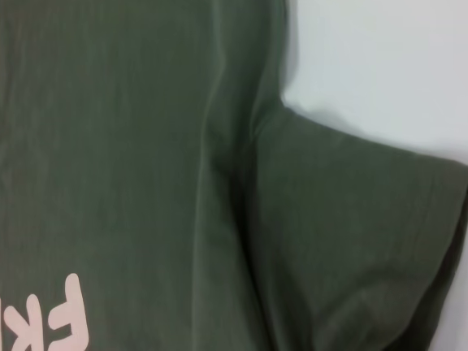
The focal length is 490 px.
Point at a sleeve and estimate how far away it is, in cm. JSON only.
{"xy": [345, 235], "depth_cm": 21.1}
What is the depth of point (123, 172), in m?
0.293
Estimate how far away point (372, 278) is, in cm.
20.1
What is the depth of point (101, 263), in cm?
28.7
